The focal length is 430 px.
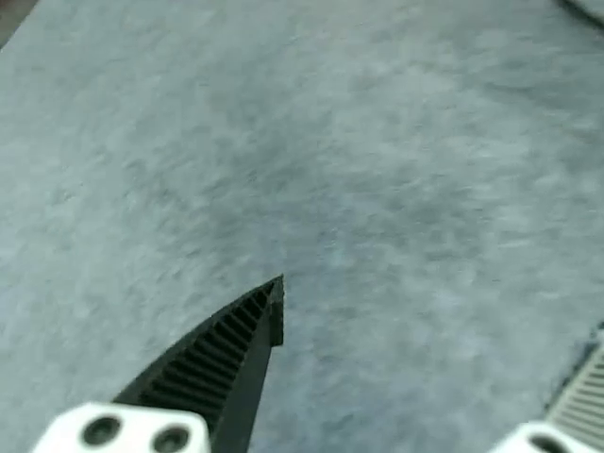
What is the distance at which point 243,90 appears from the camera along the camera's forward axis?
252 millimetres

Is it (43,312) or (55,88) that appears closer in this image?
(43,312)

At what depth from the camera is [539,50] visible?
0.208m

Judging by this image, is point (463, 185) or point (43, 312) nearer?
point (463, 185)

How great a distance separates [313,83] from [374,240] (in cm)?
9.8

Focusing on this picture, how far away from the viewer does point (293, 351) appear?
0.647 feet

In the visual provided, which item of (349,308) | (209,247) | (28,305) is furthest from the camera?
(28,305)

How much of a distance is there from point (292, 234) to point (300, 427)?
8.8 cm

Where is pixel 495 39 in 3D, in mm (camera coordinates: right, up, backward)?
(99, 95, -217)

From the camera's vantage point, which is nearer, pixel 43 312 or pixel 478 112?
pixel 478 112

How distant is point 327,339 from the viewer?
0.638 ft

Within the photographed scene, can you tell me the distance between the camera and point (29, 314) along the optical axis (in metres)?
0.246

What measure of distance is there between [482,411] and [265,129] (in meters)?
0.172

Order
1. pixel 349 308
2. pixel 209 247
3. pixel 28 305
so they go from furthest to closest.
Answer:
1. pixel 28 305
2. pixel 209 247
3. pixel 349 308

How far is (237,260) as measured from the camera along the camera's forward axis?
0.720 feet

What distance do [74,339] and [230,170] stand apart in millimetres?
125

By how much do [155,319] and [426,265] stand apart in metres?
0.139

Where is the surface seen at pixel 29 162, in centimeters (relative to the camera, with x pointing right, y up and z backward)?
(-18.0, 4.3, -28.3)

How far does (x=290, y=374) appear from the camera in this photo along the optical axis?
0.639 ft

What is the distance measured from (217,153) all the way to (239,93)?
39mm

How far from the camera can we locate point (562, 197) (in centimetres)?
18.4

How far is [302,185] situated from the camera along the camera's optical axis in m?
0.222

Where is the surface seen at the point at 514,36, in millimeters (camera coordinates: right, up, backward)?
(107, 96, -214)
